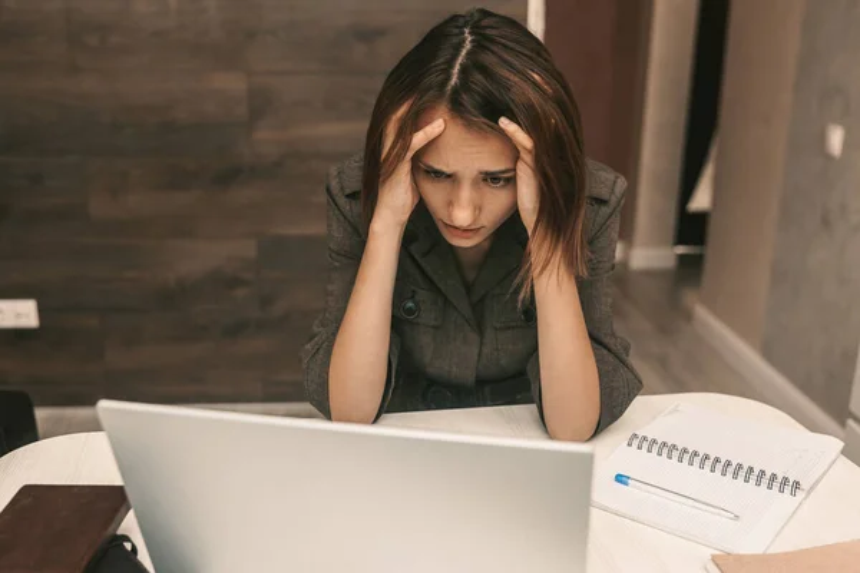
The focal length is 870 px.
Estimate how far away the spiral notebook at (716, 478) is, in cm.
109.3
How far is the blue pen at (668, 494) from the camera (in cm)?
105.2
